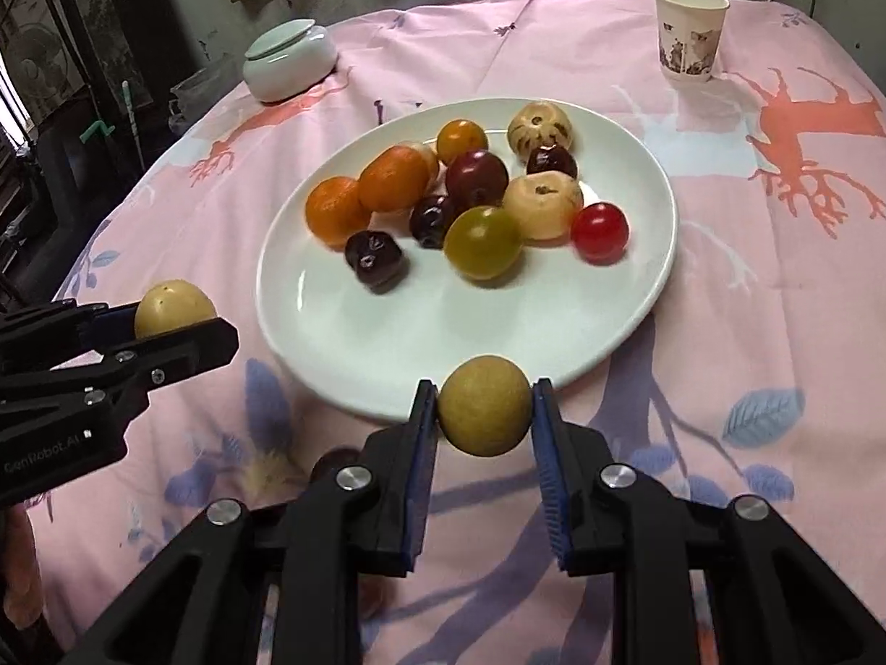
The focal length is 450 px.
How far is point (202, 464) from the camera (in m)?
0.209
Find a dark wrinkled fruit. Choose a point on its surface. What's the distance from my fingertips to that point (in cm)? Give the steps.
Where the fingertips would meet: at (491, 403), depth ≈ 12.9 cm
Dark wrinkled fruit: at (430, 218), depth ≈ 26.3 cm
Forward = object depth − fingertip depth = 26.3 − 12.9 = 13.4 cm
Right of the fingertips ≈ -3.5 cm
Down from the fingertips ≈ -7.4 cm
Total distance = √(forward² + right² + down²) = √(13.4² + (-3.5)² + (-7.4)²) = 15.7 cm
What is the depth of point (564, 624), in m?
0.137
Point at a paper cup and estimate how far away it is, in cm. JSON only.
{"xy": [692, 15], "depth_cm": 30.5}
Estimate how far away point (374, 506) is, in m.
0.071
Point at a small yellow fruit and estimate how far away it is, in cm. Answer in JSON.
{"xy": [169, 306], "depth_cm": 13.6}
